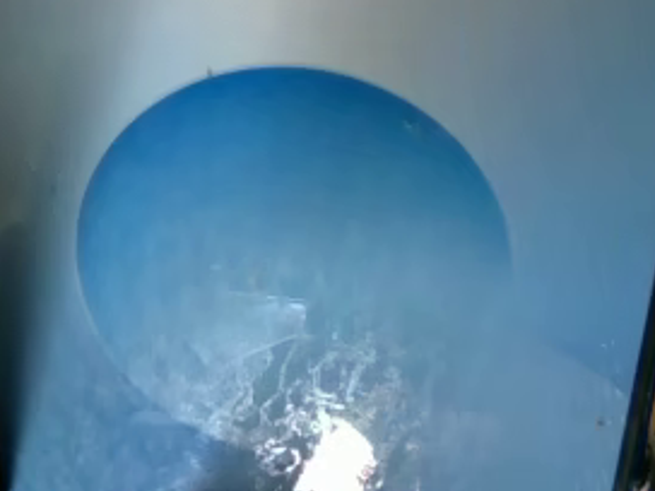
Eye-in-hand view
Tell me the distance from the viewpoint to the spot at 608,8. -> 0.066 metres.
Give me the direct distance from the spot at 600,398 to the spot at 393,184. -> 0.031 metres.
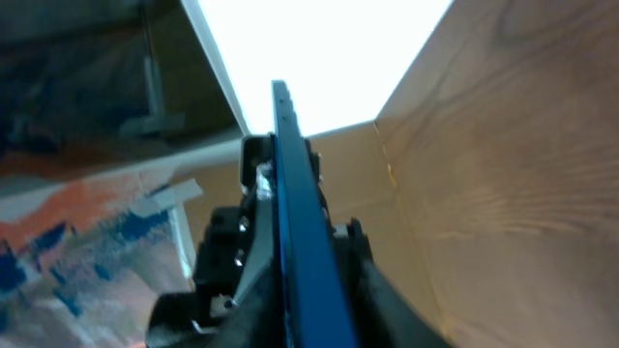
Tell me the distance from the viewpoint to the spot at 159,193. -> 0.804 metres.
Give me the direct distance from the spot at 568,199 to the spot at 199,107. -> 0.791 metres.
